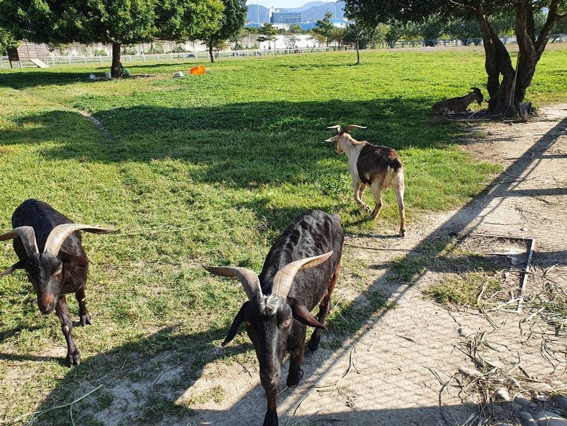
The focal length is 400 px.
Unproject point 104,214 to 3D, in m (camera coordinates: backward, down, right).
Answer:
(-6.94, 0.03, -3.06)

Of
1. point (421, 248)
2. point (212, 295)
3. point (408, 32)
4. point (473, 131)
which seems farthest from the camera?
point (408, 32)

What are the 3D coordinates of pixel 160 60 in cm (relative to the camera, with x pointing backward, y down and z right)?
(-4818, -1812, -1453)

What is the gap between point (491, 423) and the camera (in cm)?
318

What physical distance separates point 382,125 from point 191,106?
7.92 meters

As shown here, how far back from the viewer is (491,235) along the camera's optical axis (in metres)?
6.00

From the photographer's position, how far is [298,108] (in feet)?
49.7

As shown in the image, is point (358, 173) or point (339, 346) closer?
point (339, 346)

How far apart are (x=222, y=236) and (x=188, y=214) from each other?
3.41 ft

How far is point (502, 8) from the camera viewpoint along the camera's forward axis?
14.7 metres

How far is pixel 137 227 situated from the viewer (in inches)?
257

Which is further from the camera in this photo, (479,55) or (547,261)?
(479,55)

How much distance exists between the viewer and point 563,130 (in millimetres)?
11456

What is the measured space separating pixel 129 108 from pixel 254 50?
170 feet

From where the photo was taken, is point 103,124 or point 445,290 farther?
point 103,124

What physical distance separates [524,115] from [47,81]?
85.7 ft

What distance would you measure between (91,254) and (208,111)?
10.1 metres

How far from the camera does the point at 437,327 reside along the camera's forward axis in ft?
14.2

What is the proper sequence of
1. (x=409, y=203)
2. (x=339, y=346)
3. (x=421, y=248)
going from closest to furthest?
(x=339, y=346) < (x=421, y=248) < (x=409, y=203)

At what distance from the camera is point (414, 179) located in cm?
810

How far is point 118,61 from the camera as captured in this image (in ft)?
87.8

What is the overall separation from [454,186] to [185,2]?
958 inches

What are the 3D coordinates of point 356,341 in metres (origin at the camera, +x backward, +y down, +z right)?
(-4.19, 1.34, 0.76)
